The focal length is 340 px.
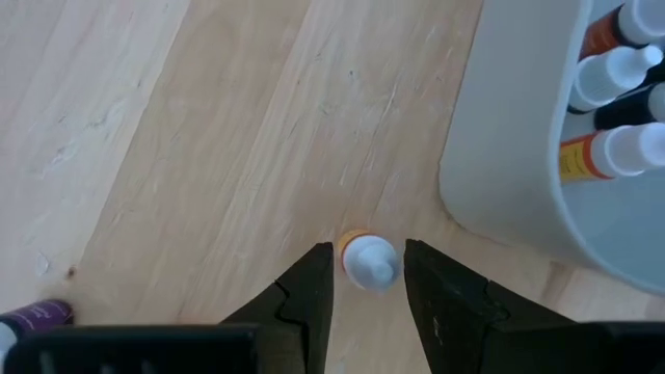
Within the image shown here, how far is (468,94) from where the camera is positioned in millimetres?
135

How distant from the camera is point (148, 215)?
0.137 metres

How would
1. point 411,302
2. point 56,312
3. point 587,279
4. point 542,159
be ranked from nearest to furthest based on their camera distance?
1. point 542,159
2. point 411,302
3. point 56,312
4. point 587,279

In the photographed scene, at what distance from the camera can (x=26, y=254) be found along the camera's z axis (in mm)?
132

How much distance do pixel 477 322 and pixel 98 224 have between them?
0.469 ft

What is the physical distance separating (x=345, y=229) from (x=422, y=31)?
94 mm

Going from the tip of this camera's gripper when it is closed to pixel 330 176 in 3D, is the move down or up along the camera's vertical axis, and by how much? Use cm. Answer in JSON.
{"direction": "up", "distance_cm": 2.5}

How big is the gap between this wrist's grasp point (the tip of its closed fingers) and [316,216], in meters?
0.038

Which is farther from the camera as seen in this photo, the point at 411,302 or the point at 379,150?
the point at 379,150

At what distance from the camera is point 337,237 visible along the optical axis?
0.465ft

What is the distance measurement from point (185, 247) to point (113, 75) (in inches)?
3.07

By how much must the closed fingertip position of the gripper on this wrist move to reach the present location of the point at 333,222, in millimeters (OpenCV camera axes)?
(-11, -5, 32)

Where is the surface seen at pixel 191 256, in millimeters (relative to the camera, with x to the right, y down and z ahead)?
(-59, 27, 137)

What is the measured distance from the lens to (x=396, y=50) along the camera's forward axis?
0.148 meters

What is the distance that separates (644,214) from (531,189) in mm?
119

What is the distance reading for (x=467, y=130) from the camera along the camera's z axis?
0.405 feet

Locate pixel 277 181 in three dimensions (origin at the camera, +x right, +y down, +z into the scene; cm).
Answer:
(-2.4, -0.4, 14.1)

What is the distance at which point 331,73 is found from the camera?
145 millimetres

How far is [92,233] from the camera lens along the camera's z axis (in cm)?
13.5

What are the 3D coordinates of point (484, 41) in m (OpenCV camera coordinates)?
(0.061, -0.061, 0.135)

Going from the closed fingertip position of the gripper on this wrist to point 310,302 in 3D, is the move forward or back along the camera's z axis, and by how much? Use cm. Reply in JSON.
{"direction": "back", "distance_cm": 4.4}

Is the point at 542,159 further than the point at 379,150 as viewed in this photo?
No

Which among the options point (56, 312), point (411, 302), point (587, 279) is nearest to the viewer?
point (411, 302)

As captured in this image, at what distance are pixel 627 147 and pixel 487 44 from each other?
2.39 inches

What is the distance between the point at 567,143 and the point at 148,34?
0.180 meters

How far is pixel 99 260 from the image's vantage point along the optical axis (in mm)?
134

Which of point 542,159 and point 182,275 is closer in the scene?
point 542,159
